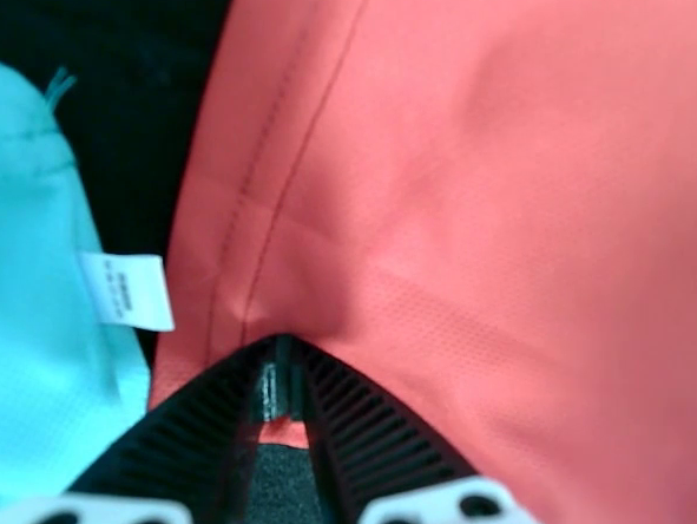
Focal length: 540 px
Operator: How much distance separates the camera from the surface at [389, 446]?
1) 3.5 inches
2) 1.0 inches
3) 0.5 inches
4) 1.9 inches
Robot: 1
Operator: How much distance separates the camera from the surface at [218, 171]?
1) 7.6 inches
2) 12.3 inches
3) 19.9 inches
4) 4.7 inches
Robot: 4
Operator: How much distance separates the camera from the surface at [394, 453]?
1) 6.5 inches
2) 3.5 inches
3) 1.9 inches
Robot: 2
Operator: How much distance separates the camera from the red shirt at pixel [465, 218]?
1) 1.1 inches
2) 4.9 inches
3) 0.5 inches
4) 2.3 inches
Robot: 2
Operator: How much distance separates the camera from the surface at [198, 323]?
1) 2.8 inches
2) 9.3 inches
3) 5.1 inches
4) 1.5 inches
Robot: 3
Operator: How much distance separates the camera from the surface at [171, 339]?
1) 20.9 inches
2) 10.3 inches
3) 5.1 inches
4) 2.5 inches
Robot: 3
